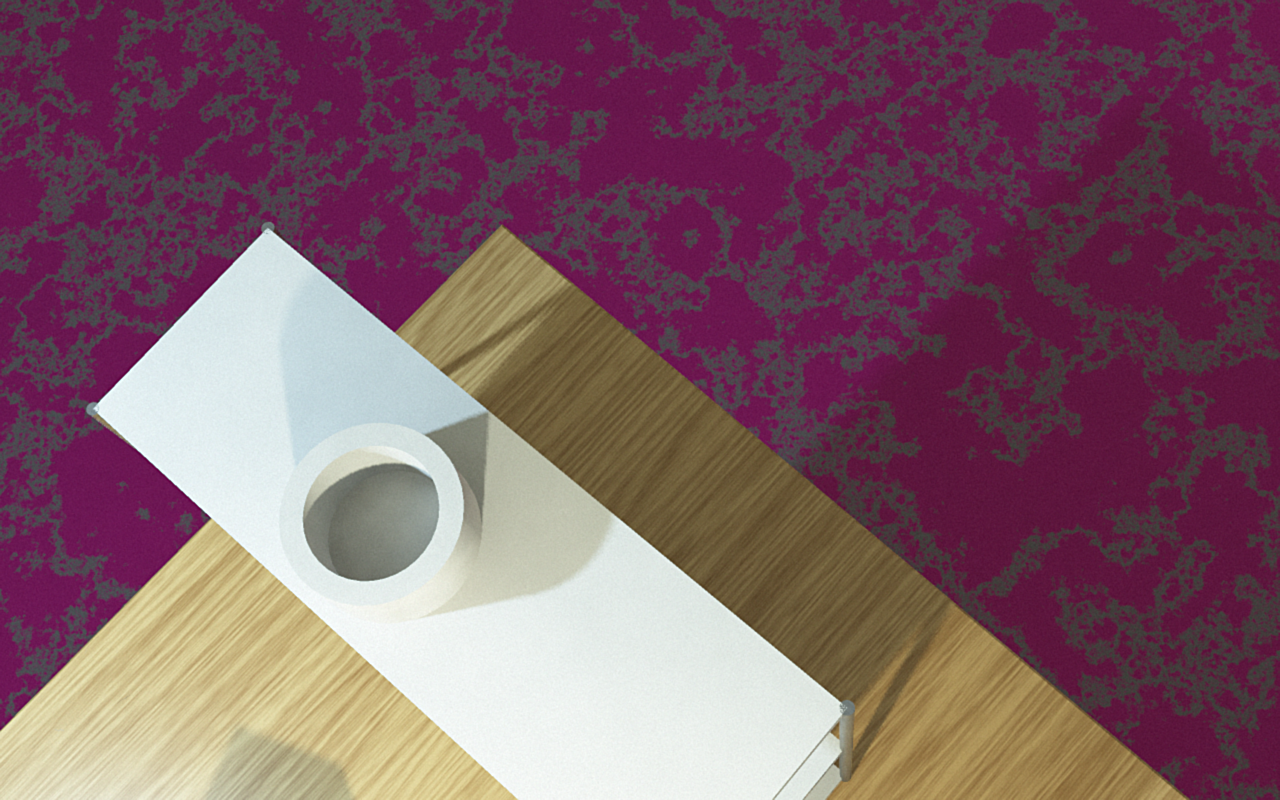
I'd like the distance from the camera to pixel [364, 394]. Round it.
1.0 m

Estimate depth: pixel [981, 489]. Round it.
2.2 m

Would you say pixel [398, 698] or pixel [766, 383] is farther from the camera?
pixel [766, 383]

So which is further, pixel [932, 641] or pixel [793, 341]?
pixel [793, 341]

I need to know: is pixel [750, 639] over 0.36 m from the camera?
yes

